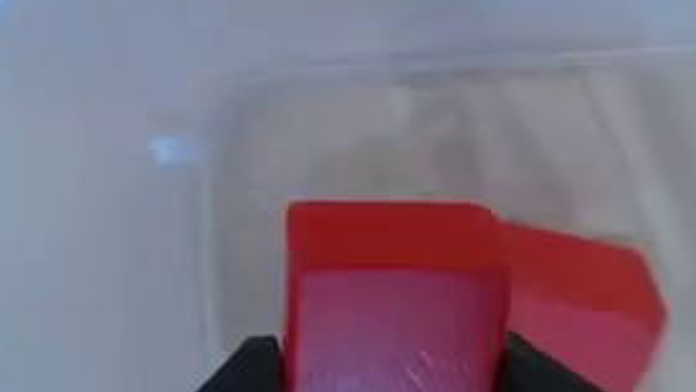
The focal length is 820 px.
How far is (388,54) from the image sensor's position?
0.577 ft

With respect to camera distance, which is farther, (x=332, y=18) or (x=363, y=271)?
(x=332, y=18)

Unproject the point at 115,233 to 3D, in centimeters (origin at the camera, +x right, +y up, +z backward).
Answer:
(-5.1, -0.8, -17.4)

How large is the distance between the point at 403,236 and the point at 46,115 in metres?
0.112

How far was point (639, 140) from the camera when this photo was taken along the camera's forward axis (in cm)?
17.2

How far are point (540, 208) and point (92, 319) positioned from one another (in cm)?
9.9

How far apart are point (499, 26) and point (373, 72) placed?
0.092 ft

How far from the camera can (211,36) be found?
179 millimetres

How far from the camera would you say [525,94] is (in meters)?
0.174

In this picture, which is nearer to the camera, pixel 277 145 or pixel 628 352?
pixel 628 352

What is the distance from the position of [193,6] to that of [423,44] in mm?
51

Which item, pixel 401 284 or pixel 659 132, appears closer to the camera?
pixel 401 284

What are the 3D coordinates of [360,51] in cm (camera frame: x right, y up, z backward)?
(0.2, 3.1, -17.6)

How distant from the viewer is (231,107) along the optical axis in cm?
17.8

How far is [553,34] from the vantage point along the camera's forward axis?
173 mm

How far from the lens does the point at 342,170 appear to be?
17.7cm

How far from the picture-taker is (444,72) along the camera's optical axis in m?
0.175

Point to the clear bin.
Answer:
[82,61]
